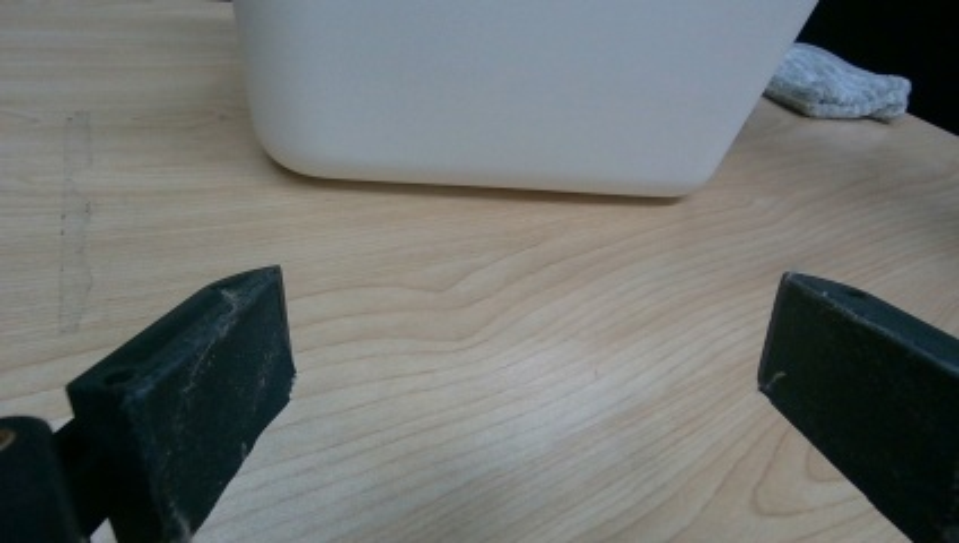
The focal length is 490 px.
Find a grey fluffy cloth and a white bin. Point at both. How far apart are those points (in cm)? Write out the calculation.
Grey fluffy cloth: at (819, 84), depth ≈ 45.1 cm
White bin: at (550, 96), depth ≈ 21.0 cm
Offset in the image plane ≈ 30.1 cm
Depth offset = 45.1 − 21.0 = 24.1 cm
Total distance = √(offset in the image plane² + depth offset²) = √(30.1² + 24.1²) = 38.6 cm
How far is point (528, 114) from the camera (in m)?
0.21
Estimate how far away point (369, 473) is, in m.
0.14
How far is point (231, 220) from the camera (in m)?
0.20
